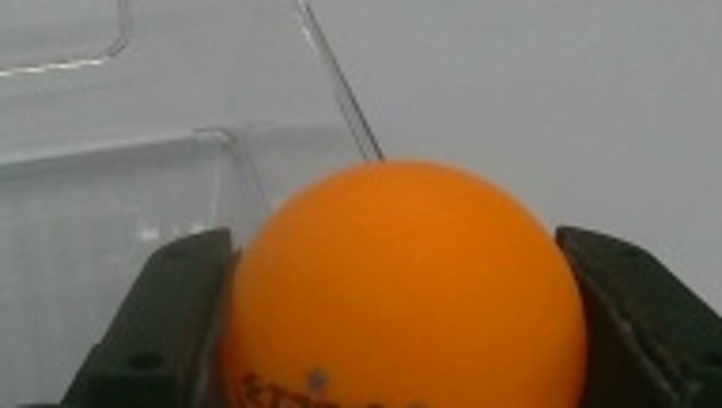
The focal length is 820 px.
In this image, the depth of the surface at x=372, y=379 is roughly 7.0 cm.
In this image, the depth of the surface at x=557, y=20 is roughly 33.8 cm.
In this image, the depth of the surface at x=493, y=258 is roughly 7.3 cm.
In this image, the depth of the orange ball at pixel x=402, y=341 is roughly 6.9 cm.
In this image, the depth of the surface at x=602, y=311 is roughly 7.4 cm.
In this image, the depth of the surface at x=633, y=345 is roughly 6.9 cm.
